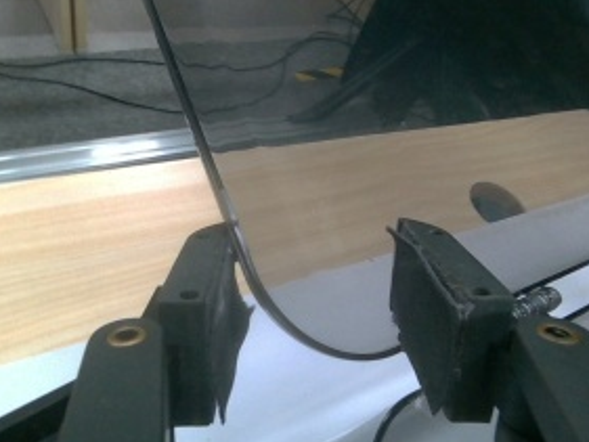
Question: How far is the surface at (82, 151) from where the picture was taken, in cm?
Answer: 106.2 cm or so.

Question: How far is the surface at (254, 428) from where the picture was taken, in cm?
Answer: 16.9 cm or so.

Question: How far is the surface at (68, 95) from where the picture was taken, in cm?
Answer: 114.7 cm or so.

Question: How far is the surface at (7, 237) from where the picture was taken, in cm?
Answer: 20.2 cm or so.

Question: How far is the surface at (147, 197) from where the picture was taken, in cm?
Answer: 24.2 cm or so.

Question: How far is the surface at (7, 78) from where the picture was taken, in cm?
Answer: 111.1 cm or so.

